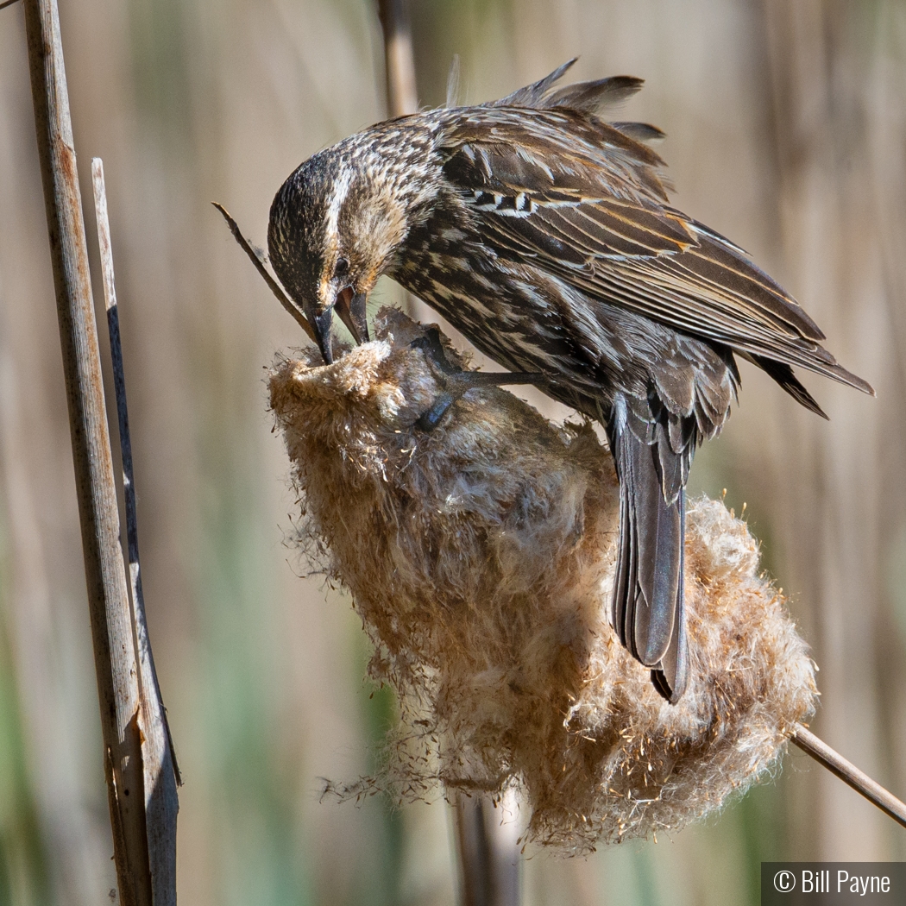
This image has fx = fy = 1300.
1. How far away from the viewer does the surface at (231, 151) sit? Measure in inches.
13.8
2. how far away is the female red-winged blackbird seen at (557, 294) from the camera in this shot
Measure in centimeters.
27.3
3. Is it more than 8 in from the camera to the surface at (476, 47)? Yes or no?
Yes
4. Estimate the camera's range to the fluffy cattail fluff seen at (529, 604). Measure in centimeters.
24.5
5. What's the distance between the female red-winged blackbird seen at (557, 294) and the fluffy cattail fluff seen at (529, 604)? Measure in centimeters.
6.8
